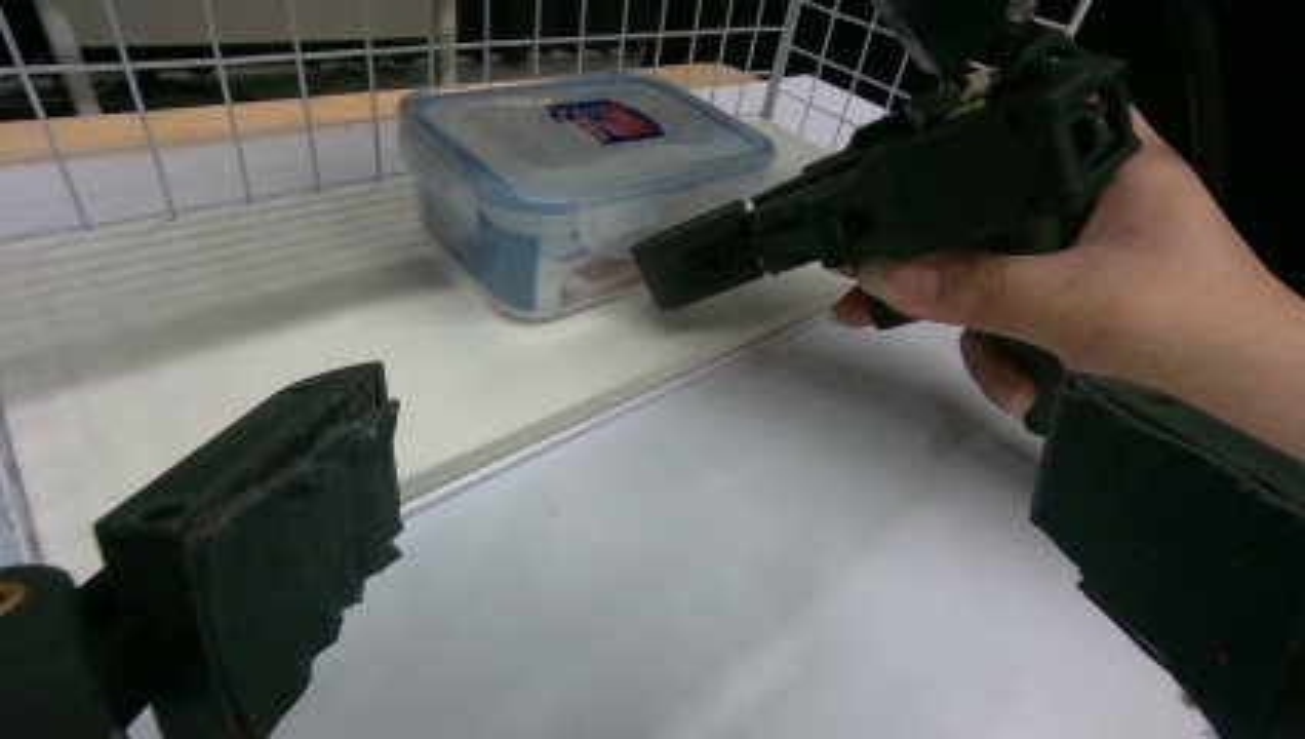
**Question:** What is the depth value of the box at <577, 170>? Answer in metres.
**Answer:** approximately 0.216 metres

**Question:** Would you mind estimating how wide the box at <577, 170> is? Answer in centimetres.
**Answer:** approximately 12.9 centimetres

